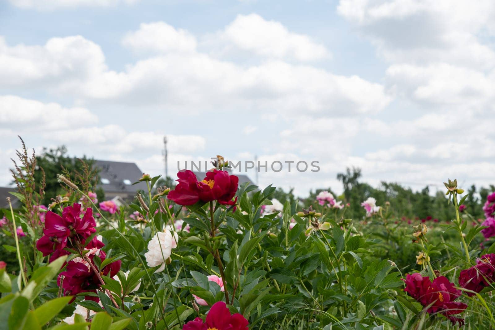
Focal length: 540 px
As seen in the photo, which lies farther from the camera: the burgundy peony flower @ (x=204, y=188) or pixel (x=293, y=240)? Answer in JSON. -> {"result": "pixel (x=293, y=240)"}
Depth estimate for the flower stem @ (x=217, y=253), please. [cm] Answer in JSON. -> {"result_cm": 104.5}
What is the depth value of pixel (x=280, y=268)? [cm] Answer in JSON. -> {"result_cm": 114.2}
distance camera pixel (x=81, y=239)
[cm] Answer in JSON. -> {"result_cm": 107.7}
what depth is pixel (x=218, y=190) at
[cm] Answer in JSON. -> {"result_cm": 104.2}
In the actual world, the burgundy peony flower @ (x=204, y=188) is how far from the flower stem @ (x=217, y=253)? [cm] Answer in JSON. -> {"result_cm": 12.9}
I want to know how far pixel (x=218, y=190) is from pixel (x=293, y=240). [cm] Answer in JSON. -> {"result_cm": 26.1}
